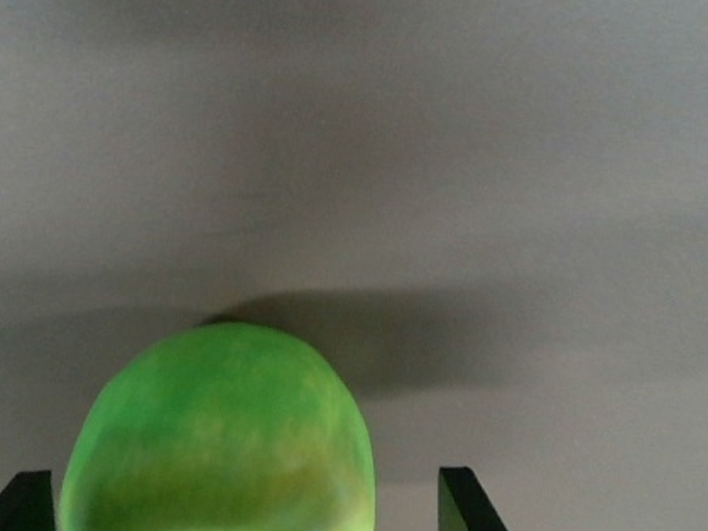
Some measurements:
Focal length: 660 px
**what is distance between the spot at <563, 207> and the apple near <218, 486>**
approximately 11.1 cm

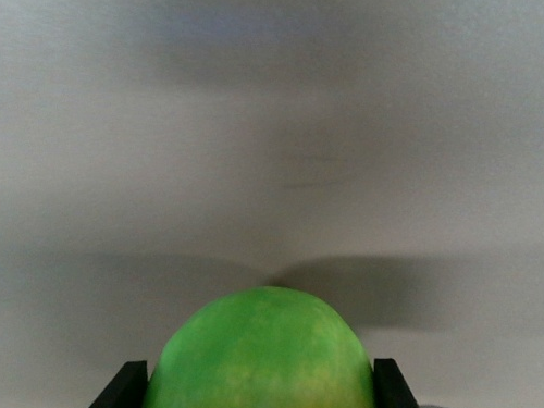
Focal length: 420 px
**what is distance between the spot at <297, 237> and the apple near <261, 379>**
approximately 6.5 cm

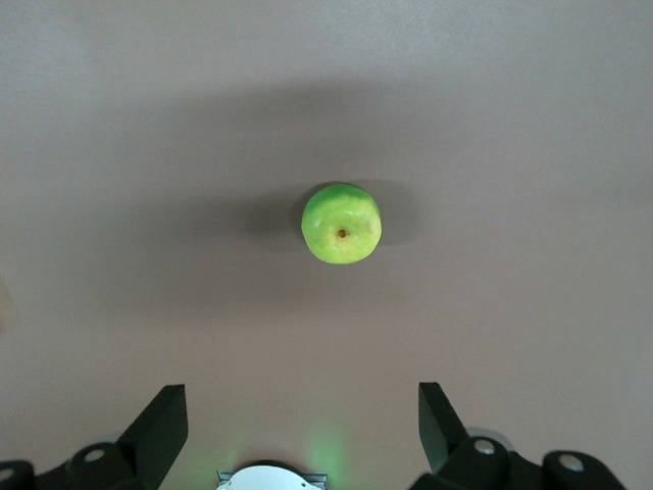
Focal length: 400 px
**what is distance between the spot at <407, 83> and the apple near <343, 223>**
approximately 14.8 cm

